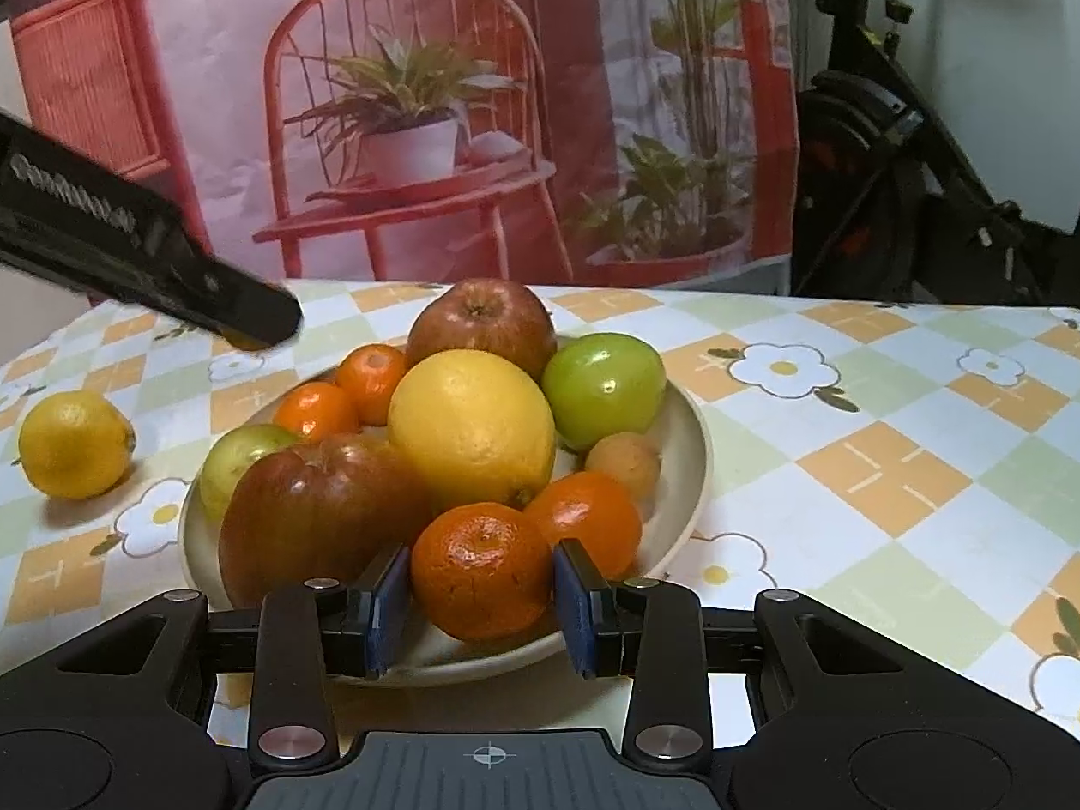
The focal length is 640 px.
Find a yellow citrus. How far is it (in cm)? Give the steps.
Position in the image: (473, 426)
Opposite edges: (387, 434), (554, 425)
Span in pixels = sqrt((554 - 387)**2 + (434 - 425)**2) = 167 px
True span ~ 5.5 cm
Depth = focal length * true span / span in pixels = 640 * 5.5 / 167 = 21.1 cm
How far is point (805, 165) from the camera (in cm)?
109.7
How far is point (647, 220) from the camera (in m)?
1.03
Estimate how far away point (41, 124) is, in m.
0.66
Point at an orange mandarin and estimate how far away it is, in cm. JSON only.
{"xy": [480, 570], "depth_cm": 12.8}
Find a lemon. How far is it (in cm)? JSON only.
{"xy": [75, 444], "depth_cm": 25.8}
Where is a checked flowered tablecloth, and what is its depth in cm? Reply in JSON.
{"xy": [896, 474], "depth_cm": 20.9}
